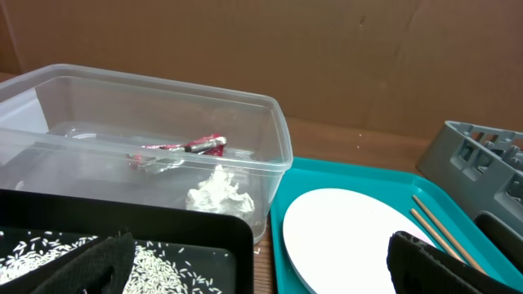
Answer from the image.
Q: left shift needed to align gripper with the teal serving tray seen at column 391, row 186? Write 1 for yes and 0 for no.
A: 0
Q: How far away from the viewer does the teal serving tray seen at column 391, row 186 sit, in millimetres? A rough figure will do. Reply in plain English.
A: The camera is 449 millimeters from the teal serving tray seen at column 391, row 186.
